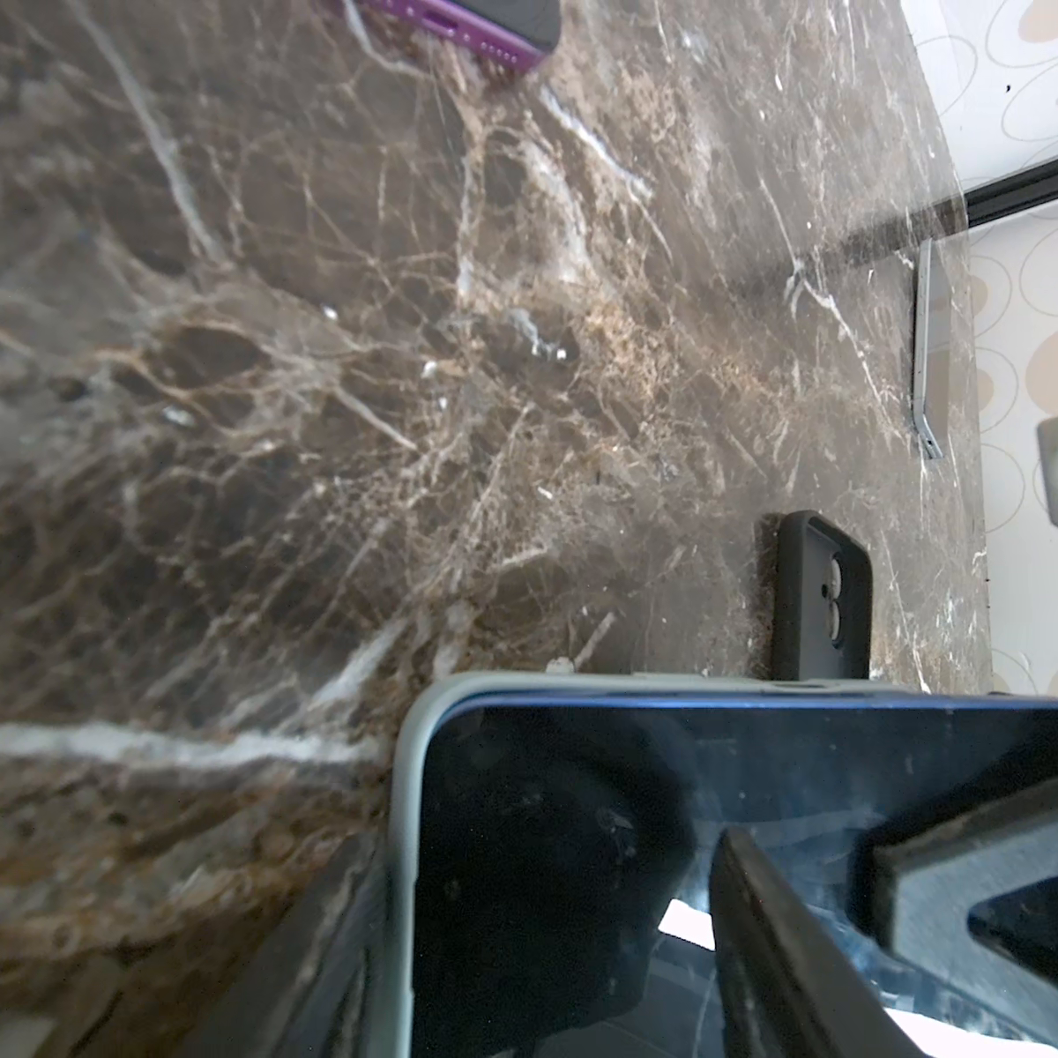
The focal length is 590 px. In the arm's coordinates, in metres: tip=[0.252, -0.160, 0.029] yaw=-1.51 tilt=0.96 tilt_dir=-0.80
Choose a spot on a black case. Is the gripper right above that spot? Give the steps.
Black case: at (820, 597)
Spot straight below the gripper: (502, 854)
Offset right in the image ≈ 0.194 m
Offset up in the image ≈ 0.037 m
Image right, in the arm's axes = (cos(yaw), sin(yaw)) = (cos(-1.51), sin(-1.51)) = (0.061, -0.998)
Image up, in the arm's axes = (-sin(yaw), cos(yaw)) = (0.998, 0.061)
Move = offset right × image right + offset up × image up = 0.194 × (0.061, -0.998) + 0.037 × (0.998, 0.061) = (0.049, -0.191) m
Goal = tip + move = (0.252, -0.160) + (0.049, -0.191) = (0.301, -0.351) m
Distance to move = √(0.049² + (-0.191)²) = 0.197 m
Lined up (within 0.02 m)? 0.197 ≥ 0.02, so no
